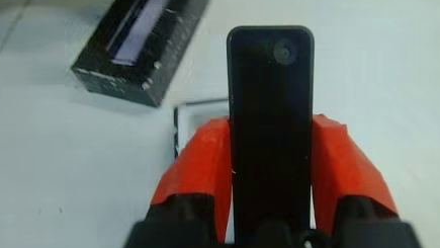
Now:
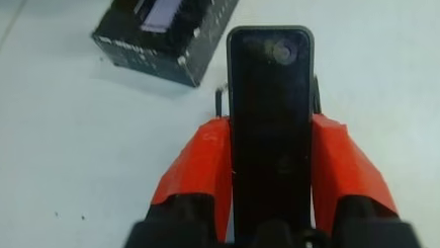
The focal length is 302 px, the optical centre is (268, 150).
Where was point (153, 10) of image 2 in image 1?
[121, 48]
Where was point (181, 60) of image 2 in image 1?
[145, 86]
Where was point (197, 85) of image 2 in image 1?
[159, 106]
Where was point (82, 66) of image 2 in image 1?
[59, 92]
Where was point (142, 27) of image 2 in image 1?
[112, 61]
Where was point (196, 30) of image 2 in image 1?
[156, 63]
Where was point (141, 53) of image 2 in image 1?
[112, 81]
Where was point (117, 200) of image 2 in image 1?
[92, 198]
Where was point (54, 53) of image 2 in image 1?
[34, 81]
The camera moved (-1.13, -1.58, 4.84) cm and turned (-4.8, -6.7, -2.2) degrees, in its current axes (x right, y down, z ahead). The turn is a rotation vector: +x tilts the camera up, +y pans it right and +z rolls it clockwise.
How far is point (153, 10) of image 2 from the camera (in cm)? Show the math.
Same point in image 1: (121, 48)
Lens distortion: small
Without the rotation = (121, 48) rotated by (4.8, 6.7, 2.2) degrees = (163, 20)
Disparity in x = 163 - 153 = 10 px
Pixels from centre = 163 - 268 = -105 px
Depth = (focal length * move right - pixels from centre * move ahead) / disparity = (302 * (-1.13) - (-105) * 4.84) / 10 = (-341.26 - (-508.2)) / 10 = 166.94 / 10 = 16.7 cm
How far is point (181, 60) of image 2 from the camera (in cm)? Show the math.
Same point in image 1: (145, 86)
Lens distortion: small
Without the rotation = (145, 86) rotated by (4.8, 6.7, 2.2) degrees = (185, 58)
Disparity in x = 185 - 181 = 4 px, too small to triangulate
Depth ~ 15.1 cm
